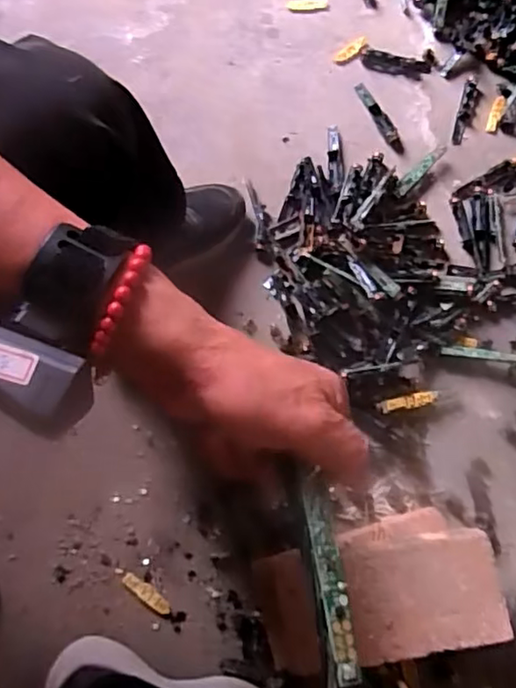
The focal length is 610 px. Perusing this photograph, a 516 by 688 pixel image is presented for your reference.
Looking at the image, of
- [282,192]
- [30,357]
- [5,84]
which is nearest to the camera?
[30,357]

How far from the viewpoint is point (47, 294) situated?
26.7cm

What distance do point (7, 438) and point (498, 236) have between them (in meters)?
0.666

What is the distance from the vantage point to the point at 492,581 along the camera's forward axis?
655 mm

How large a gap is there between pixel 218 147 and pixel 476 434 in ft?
1.633

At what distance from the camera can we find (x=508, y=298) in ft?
2.570

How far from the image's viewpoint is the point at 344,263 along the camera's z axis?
76.2 cm

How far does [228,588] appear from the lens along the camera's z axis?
2.397ft

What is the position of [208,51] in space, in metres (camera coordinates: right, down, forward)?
(-0.073, -0.431, 0.829)

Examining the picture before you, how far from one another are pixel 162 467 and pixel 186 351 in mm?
505

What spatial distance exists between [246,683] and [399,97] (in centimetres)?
74.6

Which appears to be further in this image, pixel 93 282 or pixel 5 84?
pixel 5 84

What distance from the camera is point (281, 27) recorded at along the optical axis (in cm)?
83.3

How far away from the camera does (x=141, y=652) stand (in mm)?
717

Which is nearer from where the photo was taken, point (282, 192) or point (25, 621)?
point (25, 621)

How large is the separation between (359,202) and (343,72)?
205 mm

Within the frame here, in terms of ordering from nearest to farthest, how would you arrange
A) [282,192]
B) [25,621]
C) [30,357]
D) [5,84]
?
[30,357] → [5,84] → [25,621] → [282,192]

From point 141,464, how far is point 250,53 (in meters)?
0.584

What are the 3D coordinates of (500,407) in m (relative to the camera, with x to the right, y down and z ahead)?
(0.296, 0.072, 0.765)

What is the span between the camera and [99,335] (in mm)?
273

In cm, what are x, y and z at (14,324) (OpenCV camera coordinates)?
(-10.9, -1.0, 27.0)

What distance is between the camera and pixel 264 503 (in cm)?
73.7
